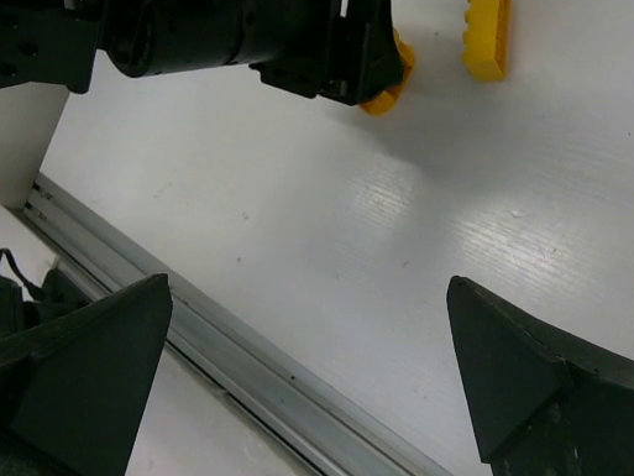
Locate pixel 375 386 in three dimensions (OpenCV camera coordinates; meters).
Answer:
(0.042, 0.106, 0.349)

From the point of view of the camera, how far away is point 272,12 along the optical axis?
9.53 inches

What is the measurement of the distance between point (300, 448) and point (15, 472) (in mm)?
327

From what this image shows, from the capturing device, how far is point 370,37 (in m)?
0.275

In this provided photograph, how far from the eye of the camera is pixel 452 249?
0.334 meters

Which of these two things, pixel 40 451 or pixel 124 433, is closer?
pixel 40 451

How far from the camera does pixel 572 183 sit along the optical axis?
29.8 centimetres

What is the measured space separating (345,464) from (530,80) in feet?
0.994

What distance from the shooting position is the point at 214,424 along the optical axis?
418mm

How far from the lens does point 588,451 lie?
0.225 ft

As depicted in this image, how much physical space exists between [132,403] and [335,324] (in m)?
0.260

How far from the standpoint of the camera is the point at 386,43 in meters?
0.312

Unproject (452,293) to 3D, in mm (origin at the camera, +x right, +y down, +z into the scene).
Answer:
(41, 17, 145)

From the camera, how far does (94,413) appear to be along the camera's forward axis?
0.104 m

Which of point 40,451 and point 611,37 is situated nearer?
point 40,451

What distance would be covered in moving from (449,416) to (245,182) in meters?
0.264

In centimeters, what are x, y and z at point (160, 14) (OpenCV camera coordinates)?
(-6.5, -9.3, 20.0)

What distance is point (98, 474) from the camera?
0.106m

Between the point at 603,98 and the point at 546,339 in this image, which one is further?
the point at 603,98

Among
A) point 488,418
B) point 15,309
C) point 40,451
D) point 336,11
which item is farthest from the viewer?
point 15,309

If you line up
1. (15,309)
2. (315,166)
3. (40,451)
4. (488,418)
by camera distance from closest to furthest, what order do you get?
(40,451) < (488,418) < (315,166) < (15,309)

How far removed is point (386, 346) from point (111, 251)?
0.352 metres

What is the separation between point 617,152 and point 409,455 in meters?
0.236
